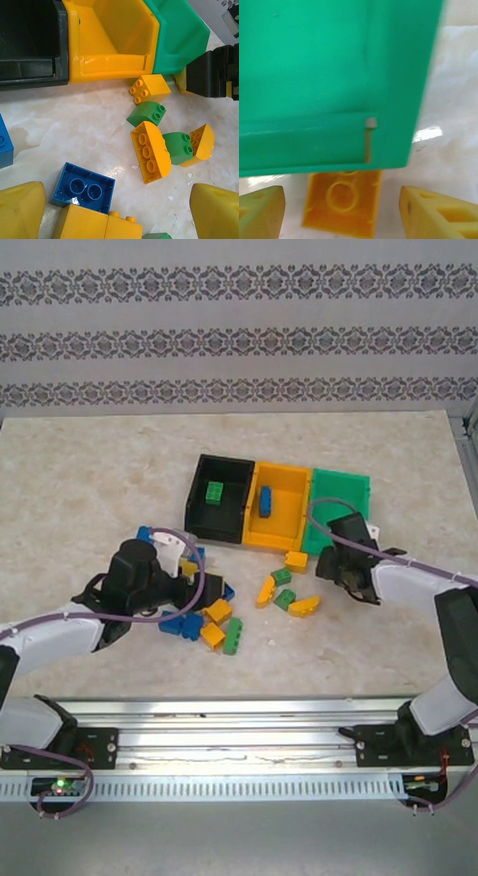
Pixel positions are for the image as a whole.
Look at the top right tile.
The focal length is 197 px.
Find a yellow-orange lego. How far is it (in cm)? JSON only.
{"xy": [341, 201], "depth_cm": 8.8}
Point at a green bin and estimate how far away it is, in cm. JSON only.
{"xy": [296, 74], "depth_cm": 11.2}
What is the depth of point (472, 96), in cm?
10.4
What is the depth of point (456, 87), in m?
0.105
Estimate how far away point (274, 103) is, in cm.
11.2
